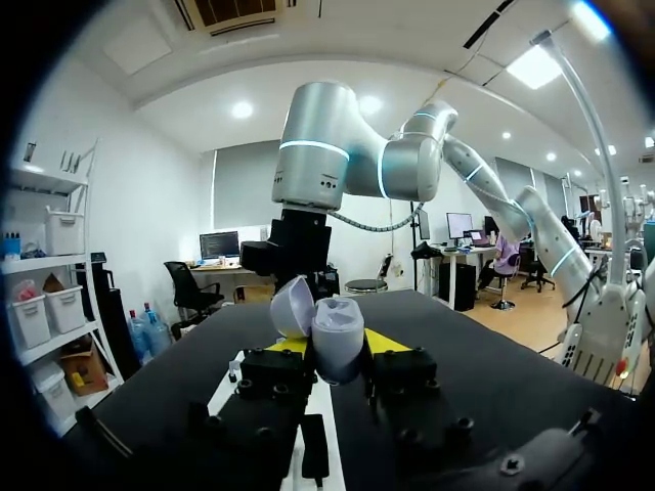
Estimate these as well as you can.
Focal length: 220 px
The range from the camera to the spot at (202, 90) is 136 centimetres.
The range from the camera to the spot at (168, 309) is 190 centimetres.
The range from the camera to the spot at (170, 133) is 184 centimetres.
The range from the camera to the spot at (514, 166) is 304 centimetres.
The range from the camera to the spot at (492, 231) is 229 centimetres.
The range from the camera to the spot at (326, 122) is 23 centimetres.
